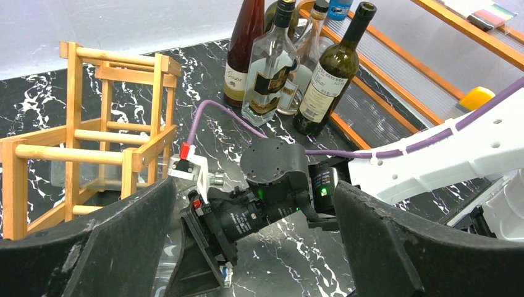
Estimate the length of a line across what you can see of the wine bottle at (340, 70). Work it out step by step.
Physical span ≈ 6.9 cm
Endpoints: (320, 59), (352, 77)
Span in the image = √((352 - 320)² + (77 - 59)²) = 37 px
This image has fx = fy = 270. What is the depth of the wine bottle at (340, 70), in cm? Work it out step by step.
Distance from the camera = focal length × physical span / span in the image = 270 × 6.9 / 37 = 50.4 cm
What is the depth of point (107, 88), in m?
0.432
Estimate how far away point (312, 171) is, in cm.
34.8
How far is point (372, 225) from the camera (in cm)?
10.0
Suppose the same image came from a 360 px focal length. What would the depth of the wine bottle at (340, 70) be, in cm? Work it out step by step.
Distance from the camera = focal length × physical span / span in the image = 360 × 6.9 / 37 = 67.1 cm
